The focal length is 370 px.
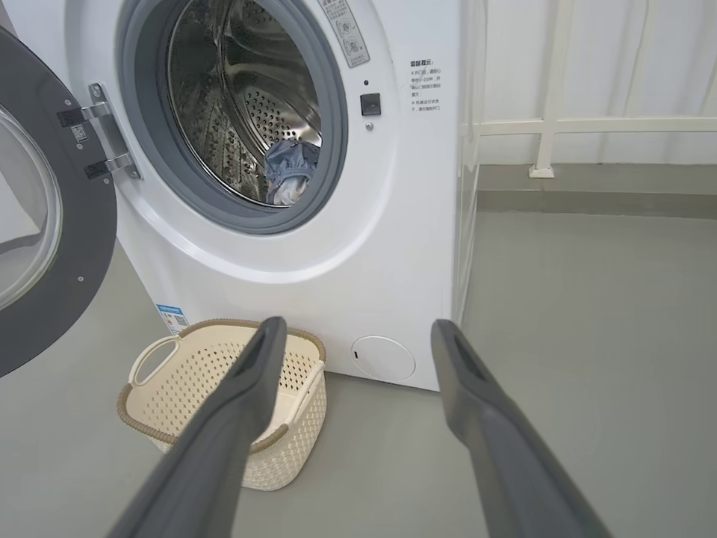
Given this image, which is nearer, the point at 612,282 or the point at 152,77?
the point at 152,77

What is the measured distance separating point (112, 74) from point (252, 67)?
0.958 feet

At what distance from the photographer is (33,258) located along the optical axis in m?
0.434

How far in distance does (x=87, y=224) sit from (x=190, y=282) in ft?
0.593

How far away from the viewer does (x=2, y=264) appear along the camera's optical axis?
0.411 meters

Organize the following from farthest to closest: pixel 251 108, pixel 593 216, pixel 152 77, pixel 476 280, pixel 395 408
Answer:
pixel 593 216, pixel 476 280, pixel 251 108, pixel 395 408, pixel 152 77

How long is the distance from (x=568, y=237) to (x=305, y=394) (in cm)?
83.4

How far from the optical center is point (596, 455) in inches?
18.96

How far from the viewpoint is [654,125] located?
955mm

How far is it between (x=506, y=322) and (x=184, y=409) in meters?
0.603

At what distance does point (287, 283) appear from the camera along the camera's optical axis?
1.793 ft

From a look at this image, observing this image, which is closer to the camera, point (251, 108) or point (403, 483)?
point (403, 483)

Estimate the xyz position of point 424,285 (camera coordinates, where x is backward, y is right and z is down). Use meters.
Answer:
(-0.469, 0.084, 0.021)

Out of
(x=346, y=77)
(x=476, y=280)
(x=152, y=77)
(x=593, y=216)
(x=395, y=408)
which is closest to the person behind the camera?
(x=346, y=77)

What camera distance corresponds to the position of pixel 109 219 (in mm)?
506

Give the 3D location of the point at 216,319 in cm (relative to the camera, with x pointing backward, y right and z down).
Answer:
(-62.0, -24.2, 8.6)

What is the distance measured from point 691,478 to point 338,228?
21.00 inches

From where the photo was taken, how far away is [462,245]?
491mm

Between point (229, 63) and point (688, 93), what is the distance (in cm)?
111.5

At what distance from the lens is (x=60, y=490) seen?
0.526m

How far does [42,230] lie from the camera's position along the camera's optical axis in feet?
1.438

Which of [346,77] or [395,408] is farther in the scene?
[395,408]

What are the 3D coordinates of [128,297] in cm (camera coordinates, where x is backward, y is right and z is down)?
(-97.9, -62.9, 7.7)
